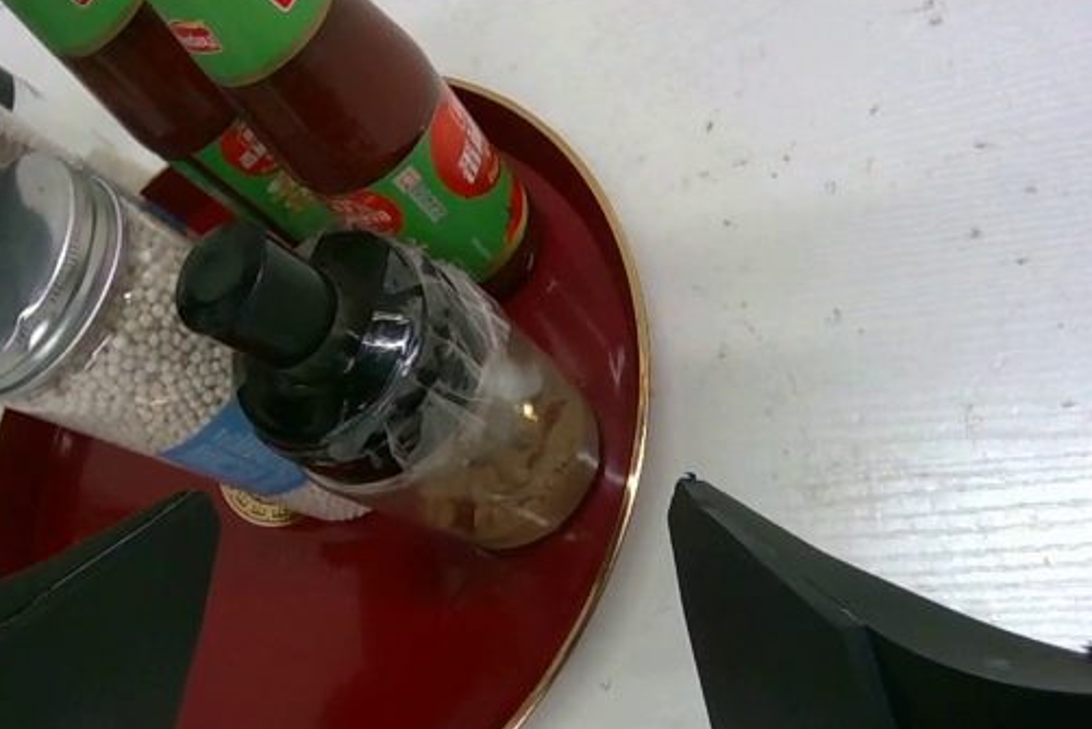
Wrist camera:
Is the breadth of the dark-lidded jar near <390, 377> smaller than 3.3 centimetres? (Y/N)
N
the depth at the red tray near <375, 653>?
Around 28.6 centimetres.
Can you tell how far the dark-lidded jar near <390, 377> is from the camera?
Somewhere near 18.4 centimetres.
